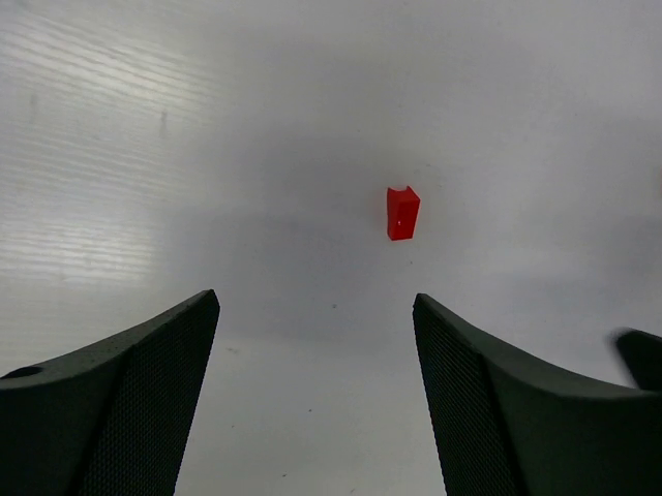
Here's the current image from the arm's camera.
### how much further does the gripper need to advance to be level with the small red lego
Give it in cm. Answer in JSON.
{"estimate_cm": 10.8}

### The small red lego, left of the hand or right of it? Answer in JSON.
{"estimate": "right"}

